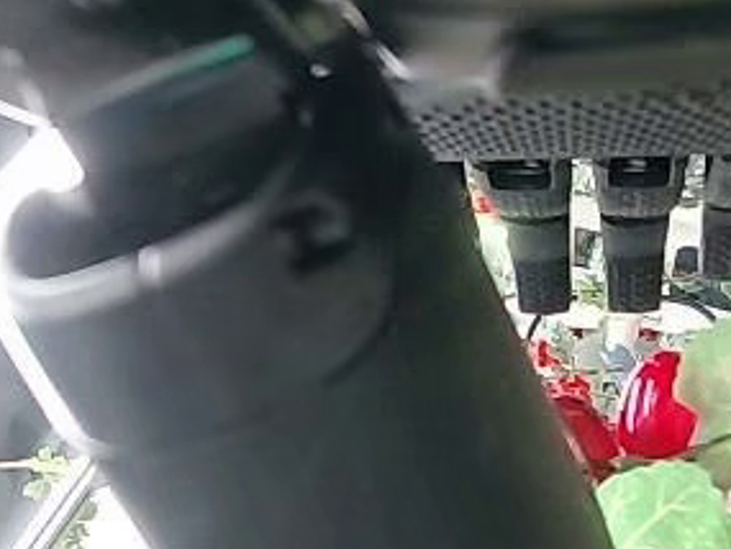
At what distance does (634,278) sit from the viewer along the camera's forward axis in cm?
16.0

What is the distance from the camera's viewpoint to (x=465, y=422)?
60 millimetres

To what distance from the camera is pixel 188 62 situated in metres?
0.058

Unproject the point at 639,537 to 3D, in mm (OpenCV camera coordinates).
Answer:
(52, 51, 139)

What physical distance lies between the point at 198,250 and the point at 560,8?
0.029 metres

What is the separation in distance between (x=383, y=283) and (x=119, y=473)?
24 mm

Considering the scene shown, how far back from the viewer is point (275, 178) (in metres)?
0.055

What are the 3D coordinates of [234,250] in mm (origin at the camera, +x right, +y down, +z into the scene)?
(-8, -2, 54)

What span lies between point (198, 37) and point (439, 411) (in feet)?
0.100

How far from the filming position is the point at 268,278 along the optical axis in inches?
2.15

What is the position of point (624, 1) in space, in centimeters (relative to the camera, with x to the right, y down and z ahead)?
(1.7, -1.8, 5.0)

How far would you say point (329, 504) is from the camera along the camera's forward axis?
5.8 cm

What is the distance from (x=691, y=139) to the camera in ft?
0.272

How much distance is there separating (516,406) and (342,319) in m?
0.018

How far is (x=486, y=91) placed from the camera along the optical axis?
6.4cm

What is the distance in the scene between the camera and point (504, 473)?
0.062 m
